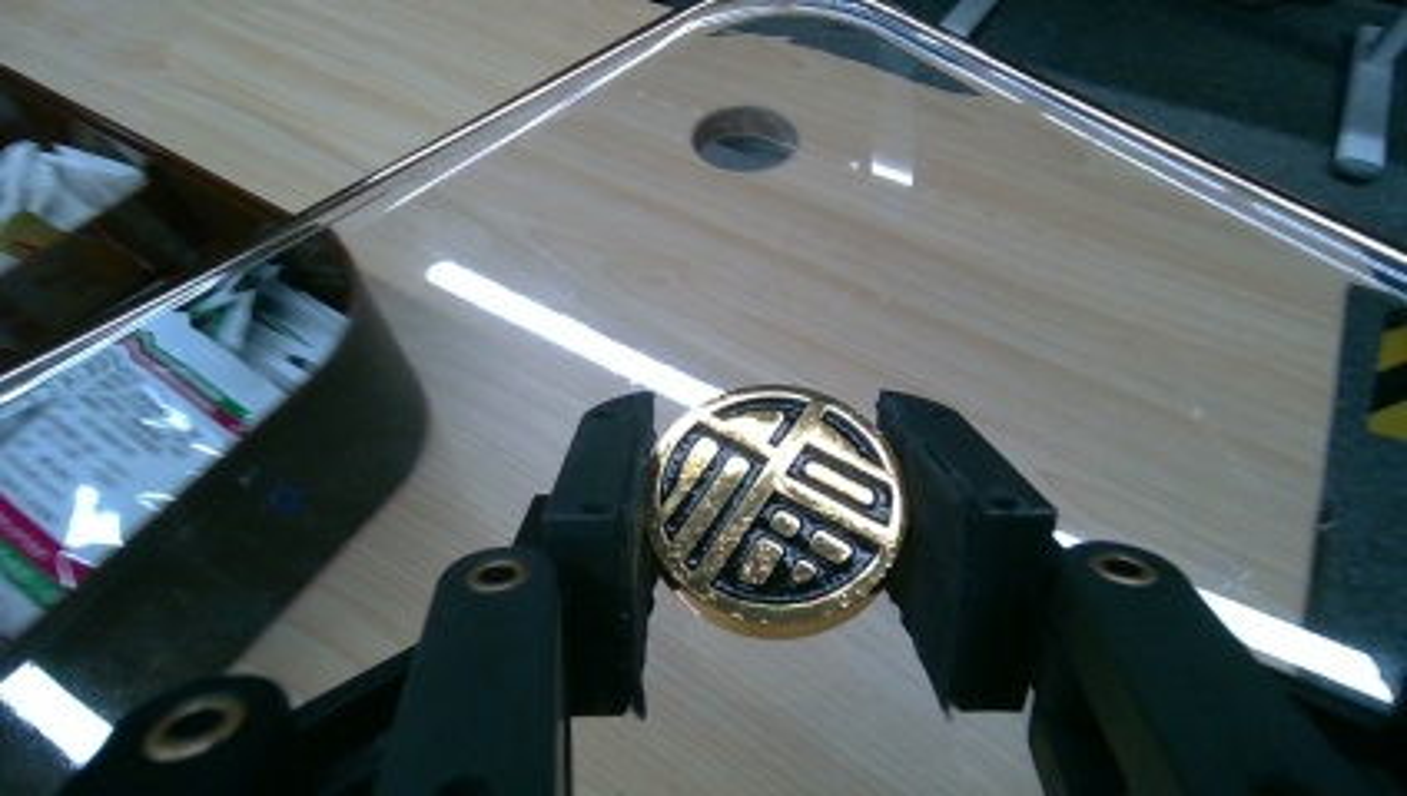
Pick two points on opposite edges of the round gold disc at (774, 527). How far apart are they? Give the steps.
True span ≈ 3.1 cm
Endpoints: (774, 389), (774, 635)
Span in pixels = 635 − 389 = 246 px
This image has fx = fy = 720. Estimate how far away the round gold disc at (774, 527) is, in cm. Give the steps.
Distance from the camera = focal length × true span ÷ span in pixels = 720 × 3.1 ÷ 246 = 9.1 cm
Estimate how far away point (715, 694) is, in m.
0.202
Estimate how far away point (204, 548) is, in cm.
18.0
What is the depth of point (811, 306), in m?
0.282
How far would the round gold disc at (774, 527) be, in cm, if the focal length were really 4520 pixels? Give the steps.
Distance from the camera = focal length × true span ÷ span in pixels = 4520 × 3.1 ÷ 246 = 57.0 cm
